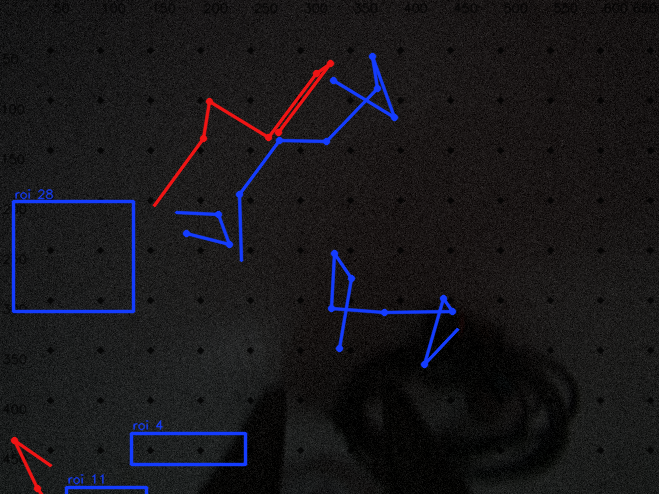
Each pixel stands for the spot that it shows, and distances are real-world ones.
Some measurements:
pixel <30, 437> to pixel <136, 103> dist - 13.2 cm.
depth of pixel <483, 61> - 8.4 cm.
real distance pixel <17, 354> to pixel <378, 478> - 14.6 cm.
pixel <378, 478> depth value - 11.1 cm.
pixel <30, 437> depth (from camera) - 11.6 cm.
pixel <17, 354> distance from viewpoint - 10.8 cm.
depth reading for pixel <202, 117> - 9.0 cm.
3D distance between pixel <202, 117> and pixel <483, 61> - 8.9 cm.
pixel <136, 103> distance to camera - 8.9 cm.
